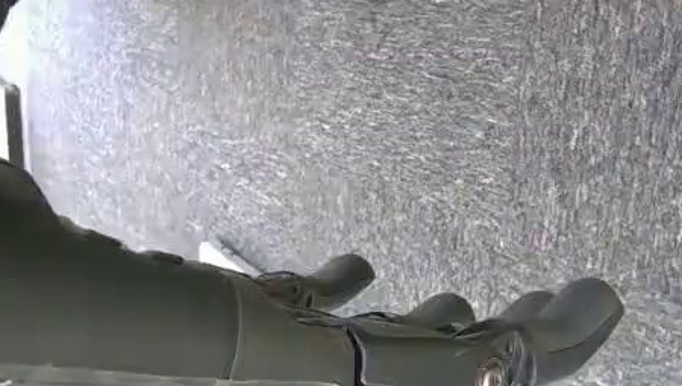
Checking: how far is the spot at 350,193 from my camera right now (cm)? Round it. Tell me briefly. The spot at 350,193 lies at roughly 79cm from the camera.
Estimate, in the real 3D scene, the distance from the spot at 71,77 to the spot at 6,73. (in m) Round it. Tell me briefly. Measured point to point, the spot at 71,77 and the spot at 6,73 are 0.46m apart.
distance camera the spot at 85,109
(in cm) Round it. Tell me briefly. The z-distance from the camera to the spot at 85,109 is 145cm.
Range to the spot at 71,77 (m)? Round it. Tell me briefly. The spot at 71,77 is at a depth of 1.48m.
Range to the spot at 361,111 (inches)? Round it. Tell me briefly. From where the picture was taken, the spot at 361,111 is about 29in away.
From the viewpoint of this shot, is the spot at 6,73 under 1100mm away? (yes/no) No
